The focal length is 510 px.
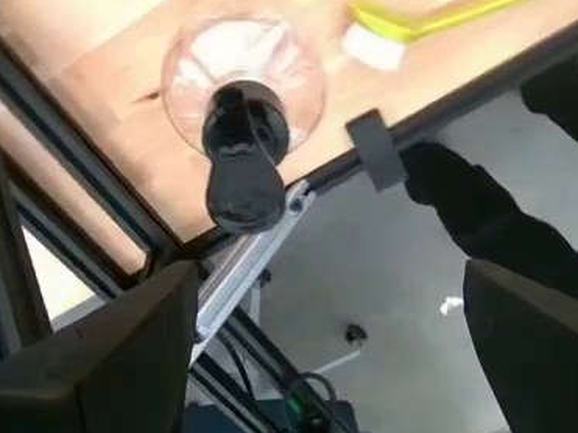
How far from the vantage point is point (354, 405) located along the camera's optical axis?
1.77 metres

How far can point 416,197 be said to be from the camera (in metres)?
1.29

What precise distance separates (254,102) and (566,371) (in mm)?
125

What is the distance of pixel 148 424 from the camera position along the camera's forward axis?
0.08 m

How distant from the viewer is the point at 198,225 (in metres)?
0.39

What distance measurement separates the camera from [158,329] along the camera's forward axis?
8.2 cm

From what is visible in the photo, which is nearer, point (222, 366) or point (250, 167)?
point (250, 167)

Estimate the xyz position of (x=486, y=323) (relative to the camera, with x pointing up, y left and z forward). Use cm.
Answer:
(-2.0, -3.8, 9.7)

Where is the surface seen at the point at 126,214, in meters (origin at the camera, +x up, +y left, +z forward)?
(0.002, 0.115, 0.357)

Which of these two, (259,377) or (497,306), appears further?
(259,377)

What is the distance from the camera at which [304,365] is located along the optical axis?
163.4cm

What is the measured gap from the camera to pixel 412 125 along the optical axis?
1.179 ft

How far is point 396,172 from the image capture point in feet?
1.22

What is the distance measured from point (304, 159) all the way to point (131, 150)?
0.12 metres

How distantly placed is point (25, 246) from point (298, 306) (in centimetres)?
129.5

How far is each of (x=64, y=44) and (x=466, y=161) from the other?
1.14m

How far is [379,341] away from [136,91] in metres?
1.42

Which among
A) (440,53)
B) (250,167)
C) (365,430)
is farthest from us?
(365,430)

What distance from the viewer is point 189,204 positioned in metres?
0.38

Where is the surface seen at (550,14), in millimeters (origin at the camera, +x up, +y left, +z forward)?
(134, -173, 327)

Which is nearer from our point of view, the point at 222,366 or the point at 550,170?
the point at 222,366

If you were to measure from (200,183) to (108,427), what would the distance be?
1.018ft

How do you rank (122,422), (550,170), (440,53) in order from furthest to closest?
(550,170)
(440,53)
(122,422)
